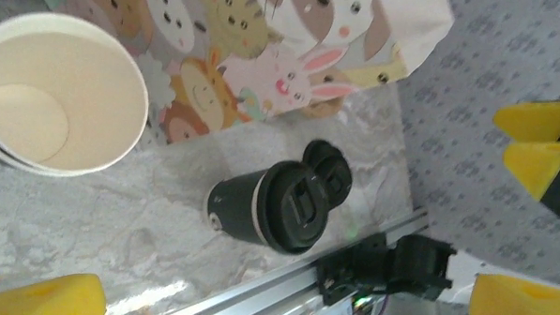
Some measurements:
Prompt: Someone sees this photo directly on a screen. Which half, right or left, should they look at to find the paper cup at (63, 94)?
Response: Left.

Prompt: If a tag for the gripper must sit beside it facing away from the paper cup, should it go on the gripper's left or right side?
Response: Right.

Prompt: If you swept your eyes down from the top edge of the picture, which of the black lid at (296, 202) or the paper cup would you come to first?
Response: The paper cup.

